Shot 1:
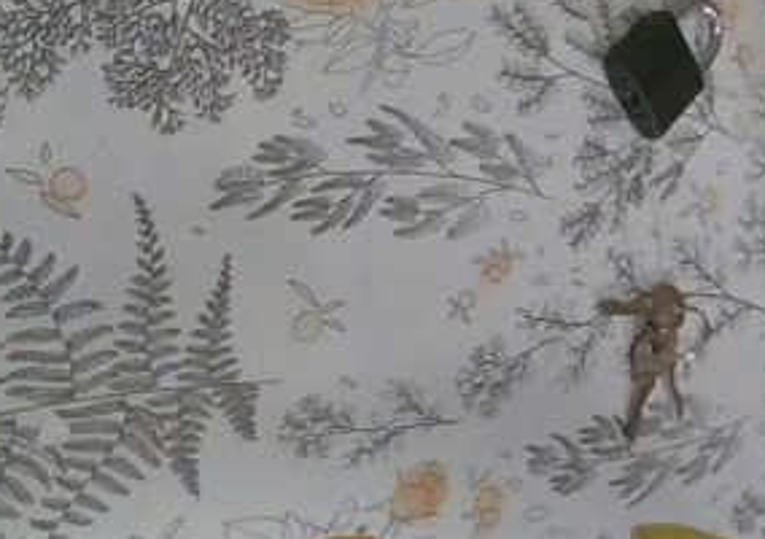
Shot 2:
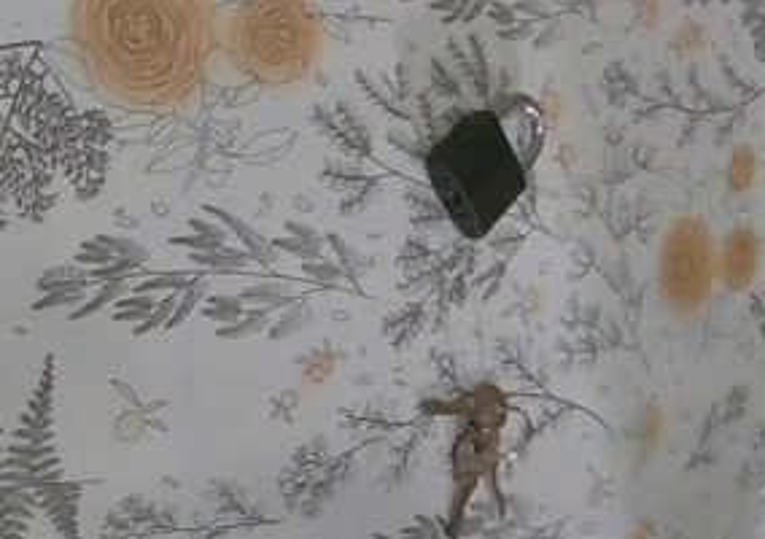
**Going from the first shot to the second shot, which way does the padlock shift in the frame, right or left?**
left

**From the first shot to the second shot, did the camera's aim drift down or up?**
up

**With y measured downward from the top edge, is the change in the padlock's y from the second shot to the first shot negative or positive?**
negative

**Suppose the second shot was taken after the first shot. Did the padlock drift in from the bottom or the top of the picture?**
the top

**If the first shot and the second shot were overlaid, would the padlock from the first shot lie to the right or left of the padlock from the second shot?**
right

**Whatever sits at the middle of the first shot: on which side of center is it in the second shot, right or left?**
left

